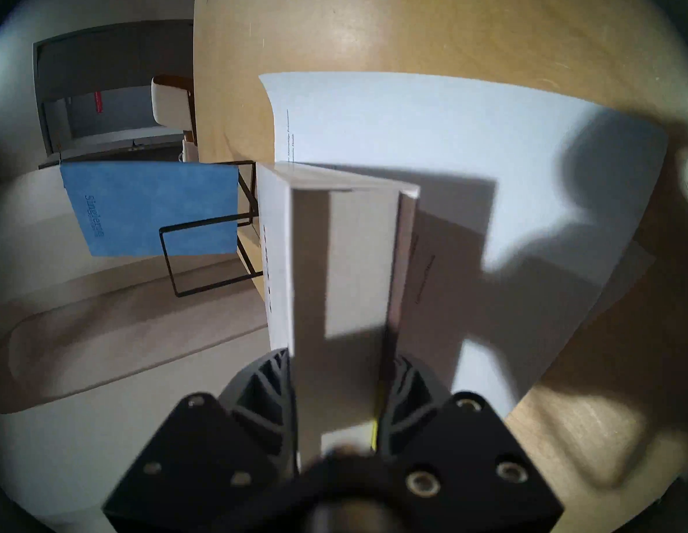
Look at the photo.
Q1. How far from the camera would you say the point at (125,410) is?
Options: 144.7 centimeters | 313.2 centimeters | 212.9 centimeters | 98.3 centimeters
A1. 98.3 centimeters

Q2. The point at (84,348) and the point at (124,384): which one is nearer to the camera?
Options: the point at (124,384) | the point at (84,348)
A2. the point at (124,384)

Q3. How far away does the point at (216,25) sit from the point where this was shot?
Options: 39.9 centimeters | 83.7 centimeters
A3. 39.9 centimeters

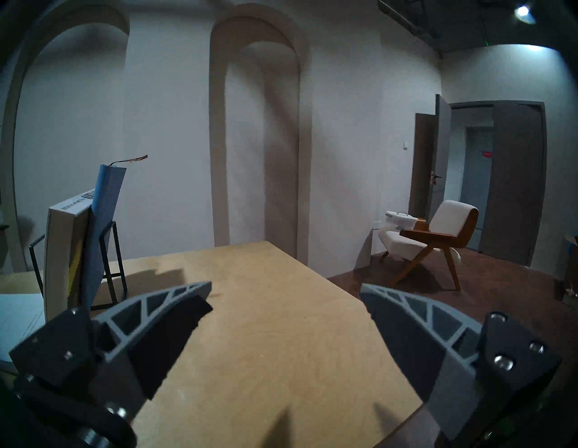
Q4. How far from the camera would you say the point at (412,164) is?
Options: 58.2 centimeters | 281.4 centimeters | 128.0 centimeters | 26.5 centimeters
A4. 281.4 centimeters

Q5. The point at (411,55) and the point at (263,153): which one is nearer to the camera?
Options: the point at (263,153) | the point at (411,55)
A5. the point at (263,153)

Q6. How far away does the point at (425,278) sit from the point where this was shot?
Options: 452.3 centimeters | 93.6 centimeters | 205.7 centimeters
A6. 205.7 centimeters

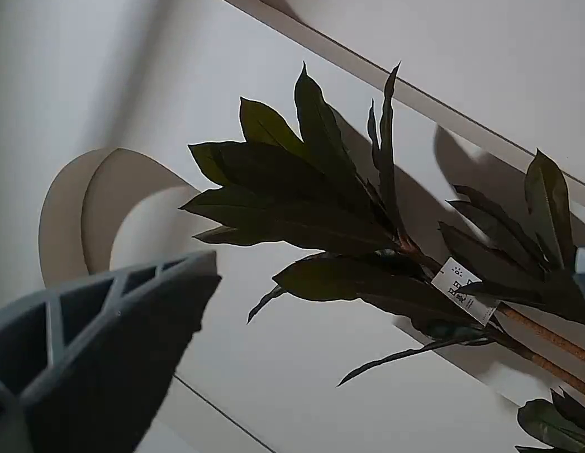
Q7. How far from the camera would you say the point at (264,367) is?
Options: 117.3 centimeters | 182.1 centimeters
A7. 182.1 centimeters

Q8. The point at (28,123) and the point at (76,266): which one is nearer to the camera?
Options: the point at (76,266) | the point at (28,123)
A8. the point at (28,123)

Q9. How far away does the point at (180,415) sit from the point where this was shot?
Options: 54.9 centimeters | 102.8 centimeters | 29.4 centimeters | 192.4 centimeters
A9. 192.4 centimeters

